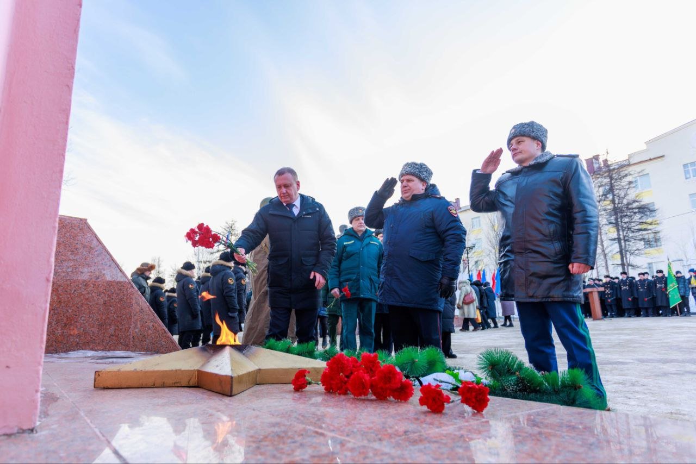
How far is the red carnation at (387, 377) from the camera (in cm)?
206.8
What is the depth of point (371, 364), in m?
2.334
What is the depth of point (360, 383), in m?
2.100
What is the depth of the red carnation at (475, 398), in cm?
181.0
